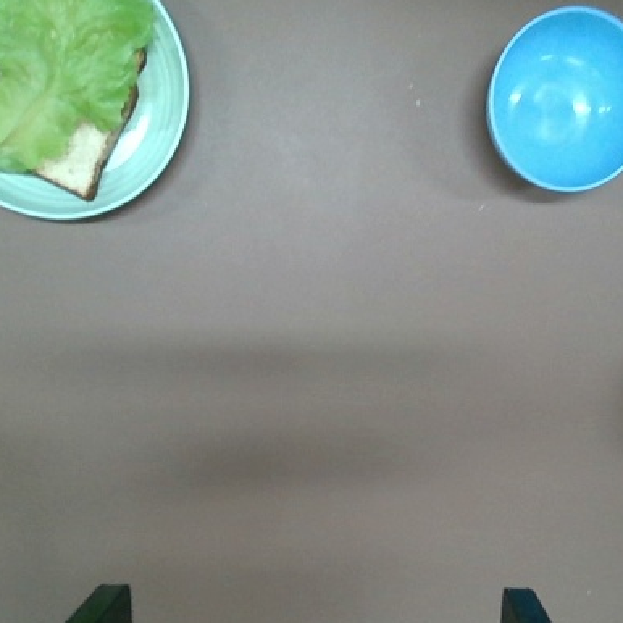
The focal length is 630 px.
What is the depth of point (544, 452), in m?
0.592
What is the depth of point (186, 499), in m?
0.560
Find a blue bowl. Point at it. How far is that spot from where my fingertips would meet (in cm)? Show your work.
Where the fingertips would meet: at (319, 601), depth ≈ 16.4 cm
Blue bowl: at (570, 104), depth ≈ 52.6 cm
Forward = object depth - fingertip depth = 52.6 - 16.4 = 36.2 cm
Right of the fingertips ≈ 19.0 cm
Down from the fingertips ≈ -28.3 cm
Total distance = √(forward² + right² + down²) = √(36.2² + 19.0² + (-28.3)²) = 49.7 cm
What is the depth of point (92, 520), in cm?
55.5
